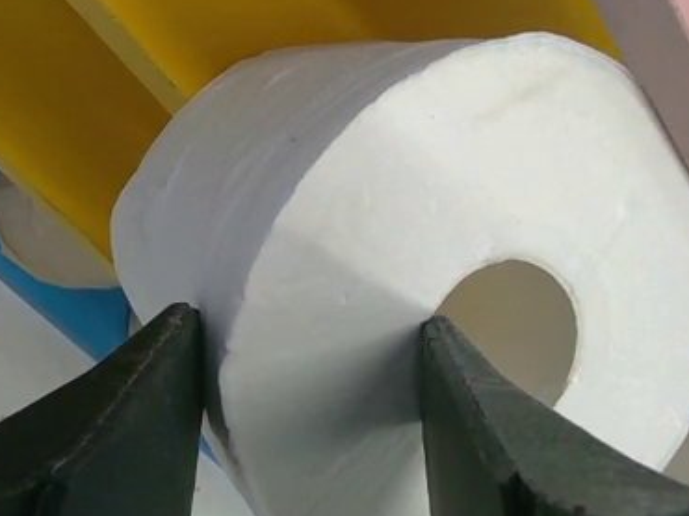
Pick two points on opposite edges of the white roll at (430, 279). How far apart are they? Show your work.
Physical size ≈ 9.9 cm
Edges: (212, 423), (662, 128)
Apparent size = √((662 - 212)² + (423 - 128)²) = 538 px
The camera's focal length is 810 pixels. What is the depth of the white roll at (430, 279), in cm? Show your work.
Depth = focal length × physical size / apparent size = 810 × 9.9 / 538 = 14.9 cm
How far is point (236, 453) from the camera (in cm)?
13.4
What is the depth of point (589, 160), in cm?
14.8
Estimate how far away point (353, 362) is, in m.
0.137
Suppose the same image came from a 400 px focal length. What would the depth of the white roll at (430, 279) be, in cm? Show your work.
Depth = focal length × physical size / apparent size = 400 × 9.9 / 538 = 7.4 cm
